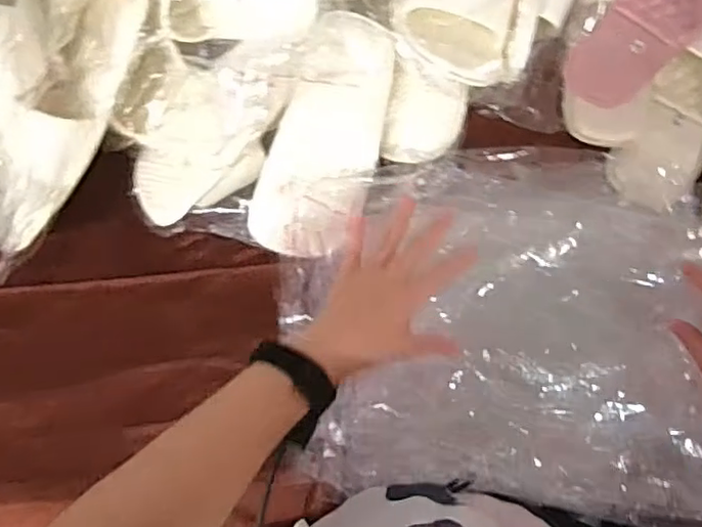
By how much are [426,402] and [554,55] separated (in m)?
0.38

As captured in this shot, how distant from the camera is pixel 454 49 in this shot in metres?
0.59

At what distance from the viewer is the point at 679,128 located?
60.7 cm

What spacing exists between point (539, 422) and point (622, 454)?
0.08 m

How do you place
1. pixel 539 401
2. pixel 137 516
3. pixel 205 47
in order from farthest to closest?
pixel 205 47, pixel 539 401, pixel 137 516

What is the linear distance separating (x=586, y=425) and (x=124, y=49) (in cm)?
53.9

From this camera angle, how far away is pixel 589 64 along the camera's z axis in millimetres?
627

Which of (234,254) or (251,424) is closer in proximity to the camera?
(251,424)

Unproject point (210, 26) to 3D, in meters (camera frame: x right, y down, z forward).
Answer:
(-0.125, -0.222, 0.643)

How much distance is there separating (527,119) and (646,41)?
13.6 centimetres

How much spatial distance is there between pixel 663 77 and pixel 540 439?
40.5cm

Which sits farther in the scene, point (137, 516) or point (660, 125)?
point (660, 125)

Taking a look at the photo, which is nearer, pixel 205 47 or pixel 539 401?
pixel 539 401

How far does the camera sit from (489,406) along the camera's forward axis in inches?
22.73

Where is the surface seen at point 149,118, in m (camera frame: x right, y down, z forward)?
(-0.182, -0.134, 0.647)

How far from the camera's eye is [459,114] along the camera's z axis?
63.4 cm

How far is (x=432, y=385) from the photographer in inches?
23.21

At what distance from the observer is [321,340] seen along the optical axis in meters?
0.49

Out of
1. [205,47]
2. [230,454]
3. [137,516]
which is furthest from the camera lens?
[205,47]

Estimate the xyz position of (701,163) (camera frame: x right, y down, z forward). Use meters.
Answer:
(0.357, -0.103, 0.596)

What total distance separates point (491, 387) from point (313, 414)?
181 millimetres

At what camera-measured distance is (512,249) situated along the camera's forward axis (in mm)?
613

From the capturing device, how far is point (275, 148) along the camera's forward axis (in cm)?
60.8
